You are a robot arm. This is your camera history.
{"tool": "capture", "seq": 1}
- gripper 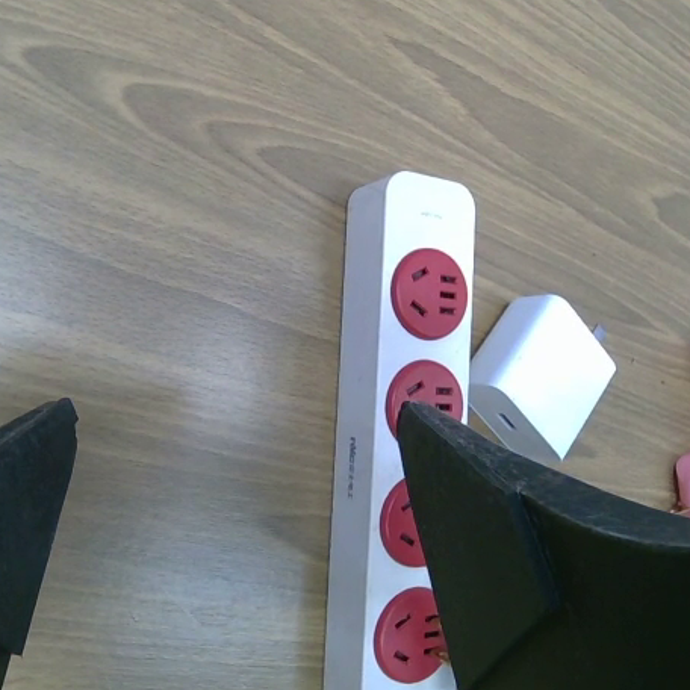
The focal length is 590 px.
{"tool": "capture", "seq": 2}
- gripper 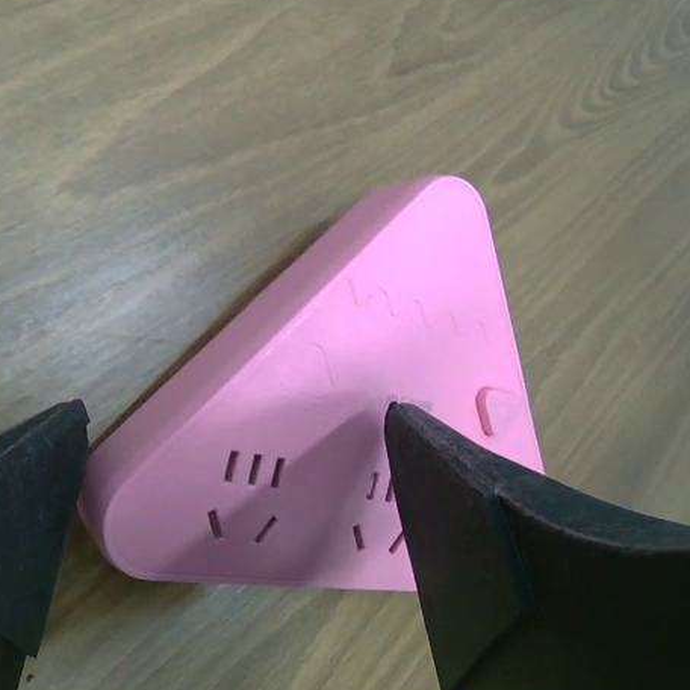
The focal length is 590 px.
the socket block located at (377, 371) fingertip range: 38 millimeters.
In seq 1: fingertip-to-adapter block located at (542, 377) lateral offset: 129 millimeters right.
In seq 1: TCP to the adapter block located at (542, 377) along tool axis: 70 millimeters.
